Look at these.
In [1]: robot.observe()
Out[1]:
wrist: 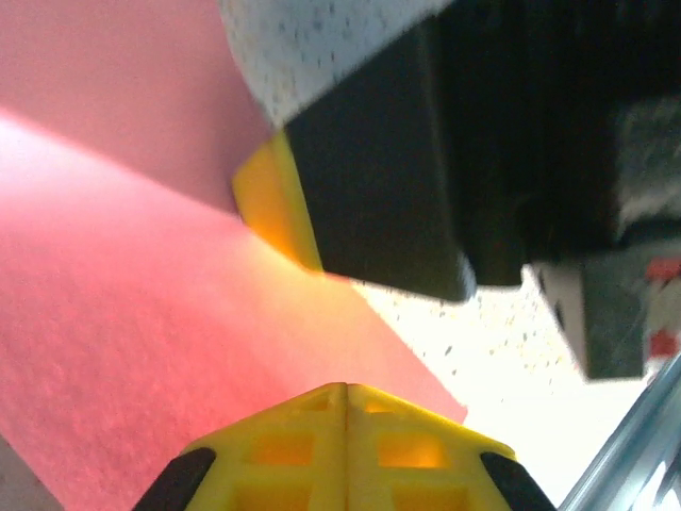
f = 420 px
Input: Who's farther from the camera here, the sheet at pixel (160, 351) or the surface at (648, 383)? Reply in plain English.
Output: When the sheet at pixel (160, 351) and the surface at (648, 383) are compared by camera distance, the farther is the surface at (648, 383).
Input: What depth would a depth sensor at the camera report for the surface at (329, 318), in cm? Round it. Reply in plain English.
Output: Along the camera's viewing axis, the surface at (329, 318) is 14cm out.
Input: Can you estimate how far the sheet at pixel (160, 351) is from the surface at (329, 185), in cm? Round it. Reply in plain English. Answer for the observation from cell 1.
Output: The Euclidean distance from the surface at (329, 185) to the sheet at pixel (160, 351) measures 6cm.
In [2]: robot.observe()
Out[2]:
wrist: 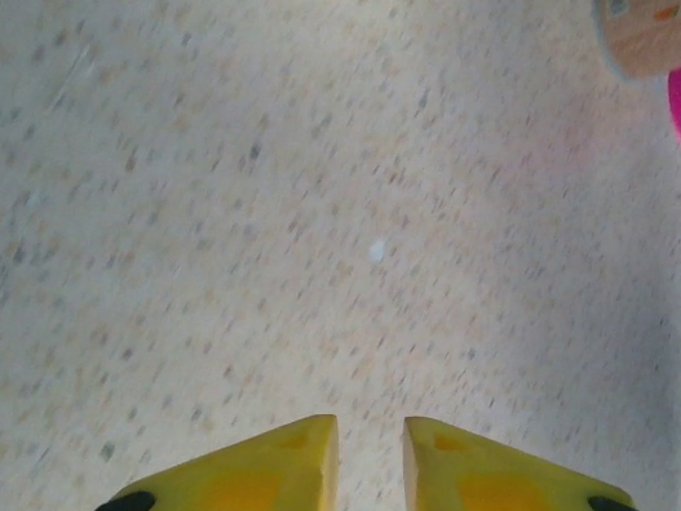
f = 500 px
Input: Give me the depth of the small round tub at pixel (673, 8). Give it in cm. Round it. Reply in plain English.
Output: The small round tub at pixel (673, 8) sits 27cm from the camera.
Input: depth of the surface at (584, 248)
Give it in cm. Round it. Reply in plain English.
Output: The depth of the surface at (584, 248) is 29cm.
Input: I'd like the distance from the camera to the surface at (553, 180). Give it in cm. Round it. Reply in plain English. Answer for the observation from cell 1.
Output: Looking through the camera, the surface at (553, 180) is about 8cm away.
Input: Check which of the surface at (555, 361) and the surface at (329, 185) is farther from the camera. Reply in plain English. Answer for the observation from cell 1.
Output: Comparing the surface at (329, 185) and the surface at (555, 361), the more distant object is the surface at (555, 361).
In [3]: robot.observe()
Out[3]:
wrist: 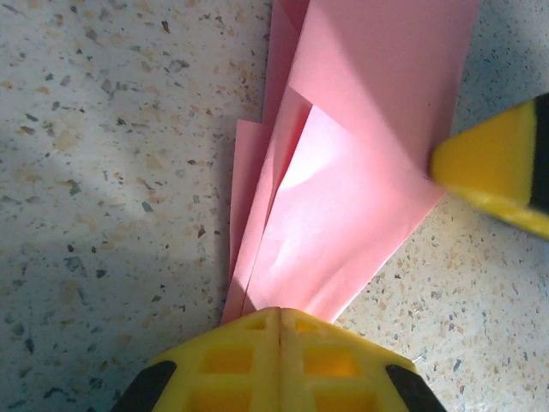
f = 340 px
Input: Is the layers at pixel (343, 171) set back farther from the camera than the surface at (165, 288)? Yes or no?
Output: yes
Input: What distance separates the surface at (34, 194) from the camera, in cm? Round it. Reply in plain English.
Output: Measured from the camera, the surface at (34, 194) is 7cm away.
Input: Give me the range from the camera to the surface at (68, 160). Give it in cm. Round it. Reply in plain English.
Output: From where the picture was taken, the surface at (68, 160) is about 8cm away.
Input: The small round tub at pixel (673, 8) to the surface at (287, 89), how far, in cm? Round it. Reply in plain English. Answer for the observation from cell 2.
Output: The distance separating the small round tub at pixel (673, 8) and the surface at (287, 89) is roughly 23cm.
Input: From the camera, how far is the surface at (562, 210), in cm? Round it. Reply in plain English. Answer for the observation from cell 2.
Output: From the lens, the surface at (562, 210) is about 28cm away.
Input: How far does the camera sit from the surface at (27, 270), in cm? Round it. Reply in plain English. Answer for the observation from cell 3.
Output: The range from the camera to the surface at (27, 270) is 7cm.
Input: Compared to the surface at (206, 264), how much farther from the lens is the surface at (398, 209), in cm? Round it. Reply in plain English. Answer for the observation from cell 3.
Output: Measured from the camera, the surface at (398, 209) sits behind the surface at (206, 264) by 4cm.
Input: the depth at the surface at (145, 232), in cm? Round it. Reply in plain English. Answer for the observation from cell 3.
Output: The distance between the lens and the surface at (145, 232) is 8cm.
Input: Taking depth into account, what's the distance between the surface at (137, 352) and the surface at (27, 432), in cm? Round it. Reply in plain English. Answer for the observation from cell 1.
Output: The surface at (137, 352) and the surface at (27, 432) are 3cm apart.
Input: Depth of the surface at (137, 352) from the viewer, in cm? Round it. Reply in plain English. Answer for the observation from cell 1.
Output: Along the camera's viewing axis, the surface at (137, 352) is 11cm out.
